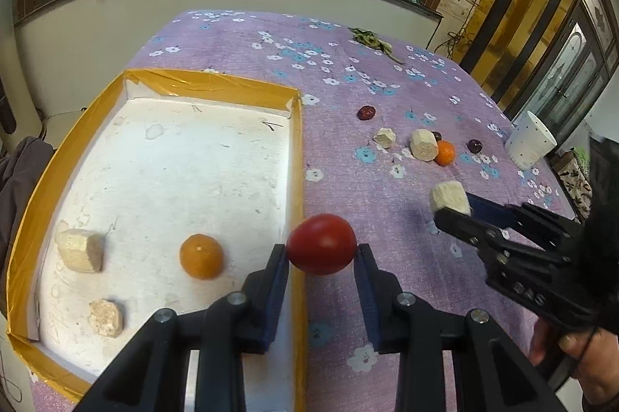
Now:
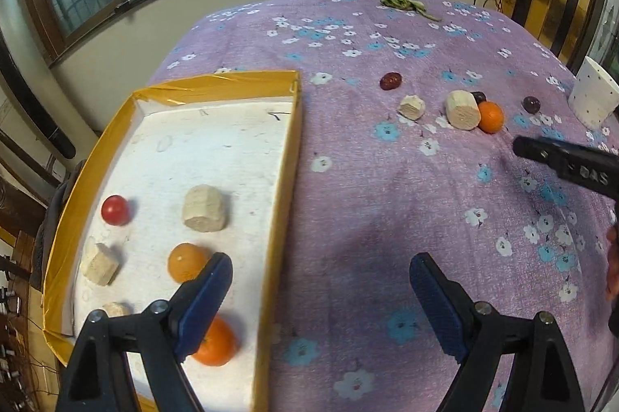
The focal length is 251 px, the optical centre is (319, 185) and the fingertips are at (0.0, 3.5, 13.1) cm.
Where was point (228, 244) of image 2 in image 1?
[237, 238]
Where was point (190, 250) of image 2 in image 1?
[209, 241]
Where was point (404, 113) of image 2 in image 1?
[379, 141]
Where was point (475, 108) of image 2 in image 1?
[435, 145]
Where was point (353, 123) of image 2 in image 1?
[338, 143]
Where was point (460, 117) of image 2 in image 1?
[422, 150]
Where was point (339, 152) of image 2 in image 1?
[328, 166]
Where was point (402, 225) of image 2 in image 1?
[383, 230]
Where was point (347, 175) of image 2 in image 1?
[337, 187]
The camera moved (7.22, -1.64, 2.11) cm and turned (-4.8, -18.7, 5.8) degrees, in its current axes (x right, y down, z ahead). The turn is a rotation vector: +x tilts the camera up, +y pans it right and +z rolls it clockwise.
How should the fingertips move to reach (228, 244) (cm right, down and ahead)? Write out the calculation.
Same point in image 1: (237, 238)
Lens distortion: small
Corrected for the turn = (237, 238) rotated by (4.8, 18.7, -5.8) degrees = (326, 218)
Shift in x = 326 − 228 = 98 px
Pixels from centre = 326 − 319 = 7 px
Depth = (focal length × move right − pixels from centre × move ahead) ÷ shift = (251 × 7.22 − 7 × 2.11) ÷ 98 = (1812.22 − 14.77) ÷ 98 = 1797.45 ÷ 98 = 18.3 cm
Right of the camera ≈ -7.2 cm
Down from the camera ≈ 4.6 cm
From the fingertips = (right, down, depth) − fingertips = (-7.2, 4.6, 18.3) − (0.0, 3.5, 13.1) = (-7.2, 1.1, 5.2) cm
Between the fingers? no
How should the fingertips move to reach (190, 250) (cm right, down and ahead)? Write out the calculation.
Same point in image 1: (209, 241)
Lens distortion: noticeable, but triangulation still works here
Corrected for the turn = (209, 241) rotated by (4.8, 18.7, -5.8) degrees = (303, 222)
Shift in x = 303 − 190 = 113 px
Pixels from centre = 303 − 319 = -16 px
Depth = (focal length × move right − pixels from centre × move ahead) ÷ shift = (251 × 7.22 − (-16) × 2.11) ÷ 113 = (1812.22 − (-33.76)) ÷ 113 = 1845.98 ÷ 113 = 16.3 cm
Right of the camera ≈ -9.6 cm
Down from the camera ≈ 4.8 cm
From the fingertips = (right, down, depth) − fingertips = (-9.6, 4.8, 16.3) − (0.0, 3.5, 13.1) = (-9.6, 1.3, 3.2) cm
Between the fingers? no
